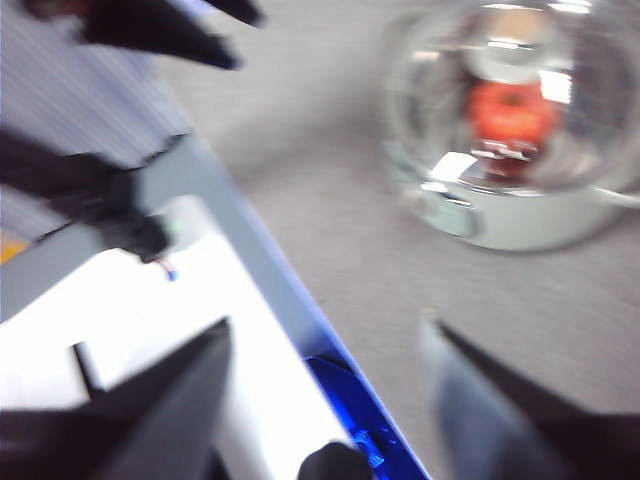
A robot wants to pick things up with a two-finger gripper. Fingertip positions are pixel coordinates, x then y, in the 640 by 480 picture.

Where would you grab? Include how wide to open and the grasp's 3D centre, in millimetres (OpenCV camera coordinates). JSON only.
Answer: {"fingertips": [[73, 389], [133, 359]], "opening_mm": 62, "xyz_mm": [-201, 122, 406]}

